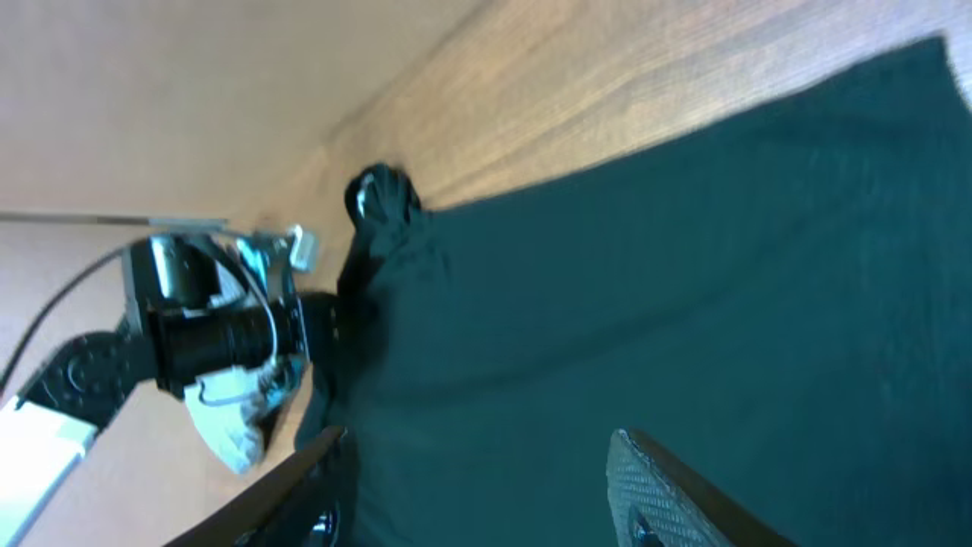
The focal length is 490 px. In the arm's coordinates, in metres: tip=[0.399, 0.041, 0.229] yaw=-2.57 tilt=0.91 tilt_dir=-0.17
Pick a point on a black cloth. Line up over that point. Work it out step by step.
Black cloth: at (706, 295)
Spot straight below the gripper: (788, 379)
Gap right in the image ≈ -0.042 m
Gap up in the image ≈ 0.048 m
Image right, in the arm's axes = (cos(yaw), sin(yaw)) = (cos(-2.57), sin(-2.57)) = (-0.841, -0.541)
Image up, in the arm's axes = (-sin(yaw), cos(yaw)) = (0.541, -0.841)
Move = gap right · image right + gap up · image up = -0.042 · (-0.841, -0.541) + 0.048 · (0.541, -0.841) = (0.061, -0.018) m
New position = tip + move = (0.399, 0.041) + (0.061, -0.018) = (0.460, 0.023) m
Length of the move = √(0.061² + (-0.018)²) = 0.064 m
Lined up to begin with (within 0.02 m)? 0.064 ≥ 0.02, so no
